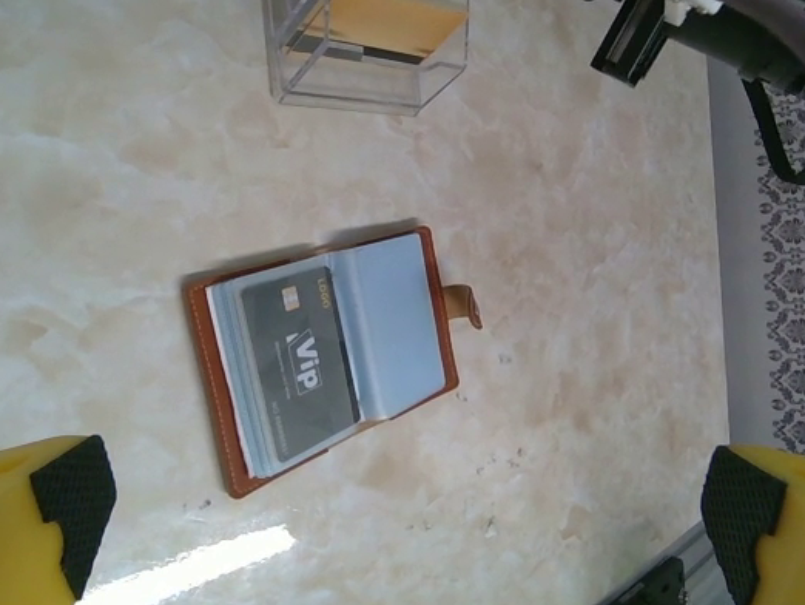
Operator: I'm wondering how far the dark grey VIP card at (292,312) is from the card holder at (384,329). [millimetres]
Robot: Best guess: 61mm.
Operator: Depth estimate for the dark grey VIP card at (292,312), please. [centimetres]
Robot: Somewhere near 30.0cm.
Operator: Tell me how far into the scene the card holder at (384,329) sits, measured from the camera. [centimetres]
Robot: Looks like 34.0cm.
